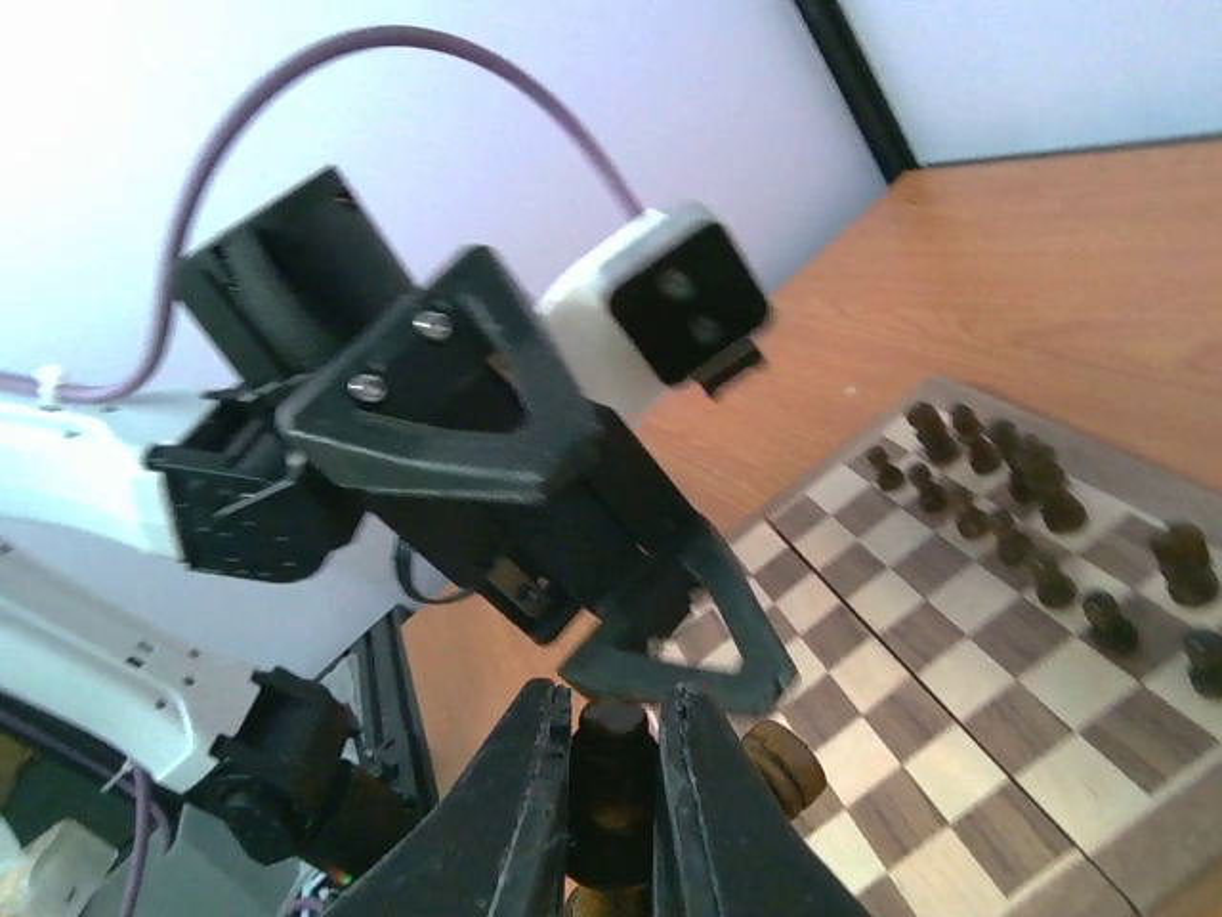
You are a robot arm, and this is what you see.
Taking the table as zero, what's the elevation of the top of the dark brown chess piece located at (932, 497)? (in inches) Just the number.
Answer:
2
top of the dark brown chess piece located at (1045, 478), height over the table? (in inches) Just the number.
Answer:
3
